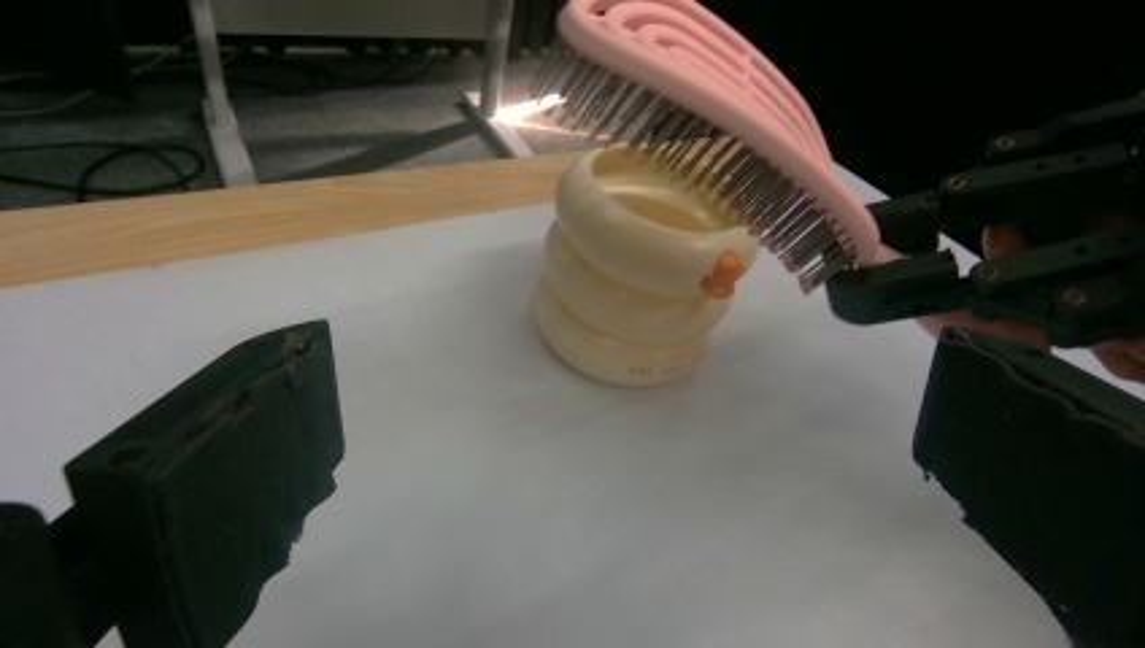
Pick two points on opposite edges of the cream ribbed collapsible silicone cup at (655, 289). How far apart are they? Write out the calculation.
Actual size ≈ 9.6 cm
Edges: (548, 232), (718, 322)
Size in the image = √((718 − 548)² + (322 − 232)²) = 192 px
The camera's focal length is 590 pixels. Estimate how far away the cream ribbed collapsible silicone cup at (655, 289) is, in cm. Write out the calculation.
Distance from the camera = focal length × actual size ÷ size in the image = 590 × 9.6 ÷ 192 = 29.5 cm
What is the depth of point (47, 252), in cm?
32.1
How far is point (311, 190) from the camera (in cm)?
41.7
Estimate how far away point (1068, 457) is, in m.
0.066
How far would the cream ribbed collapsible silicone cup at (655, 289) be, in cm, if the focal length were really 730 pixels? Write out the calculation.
Distance from the camera = focal length × actual size ÷ size in the image = 730 × 9.6 ÷ 192 = 36.5 cm
